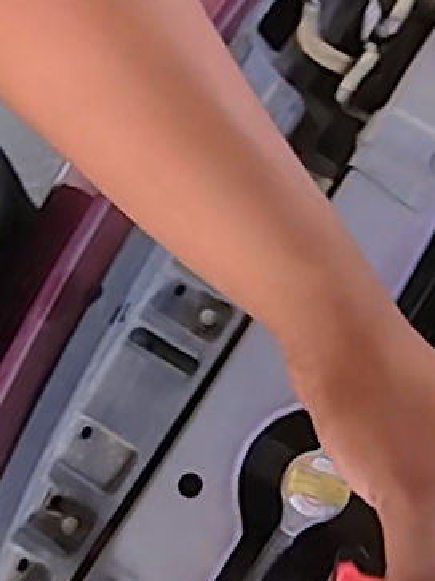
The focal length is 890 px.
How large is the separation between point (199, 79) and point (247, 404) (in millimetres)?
298

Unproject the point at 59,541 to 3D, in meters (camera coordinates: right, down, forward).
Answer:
(-0.100, 0.162, 0.578)

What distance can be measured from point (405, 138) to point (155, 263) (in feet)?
0.61

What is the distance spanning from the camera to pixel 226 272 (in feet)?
1.11

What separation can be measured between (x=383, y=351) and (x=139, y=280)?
30.0cm

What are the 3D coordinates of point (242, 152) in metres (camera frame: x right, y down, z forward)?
(0.009, -0.048, 0.318)

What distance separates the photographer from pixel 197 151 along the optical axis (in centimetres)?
31.8

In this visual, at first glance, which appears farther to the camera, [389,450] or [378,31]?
[378,31]

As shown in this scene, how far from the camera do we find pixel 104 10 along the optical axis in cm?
31.0

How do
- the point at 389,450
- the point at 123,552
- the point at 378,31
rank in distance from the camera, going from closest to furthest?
the point at 389,450
the point at 123,552
the point at 378,31

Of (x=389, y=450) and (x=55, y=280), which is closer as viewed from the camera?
(x=389, y=450)

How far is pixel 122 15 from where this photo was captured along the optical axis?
31.1cm

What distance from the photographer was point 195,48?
318 millimetres

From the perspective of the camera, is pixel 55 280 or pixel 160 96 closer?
pixel 160 96

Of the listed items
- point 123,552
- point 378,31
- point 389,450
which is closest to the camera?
point 389,450

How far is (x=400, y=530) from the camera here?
1.033ft

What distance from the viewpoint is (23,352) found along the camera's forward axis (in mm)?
600

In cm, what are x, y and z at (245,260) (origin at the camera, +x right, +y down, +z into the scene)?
(1.1, -1.1, 32.5)

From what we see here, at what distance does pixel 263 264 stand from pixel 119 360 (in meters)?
0.29

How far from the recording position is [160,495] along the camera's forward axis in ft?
1.86

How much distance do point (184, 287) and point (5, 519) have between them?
0.19 metres

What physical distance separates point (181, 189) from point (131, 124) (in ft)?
0.09

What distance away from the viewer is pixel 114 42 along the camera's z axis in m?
0.31
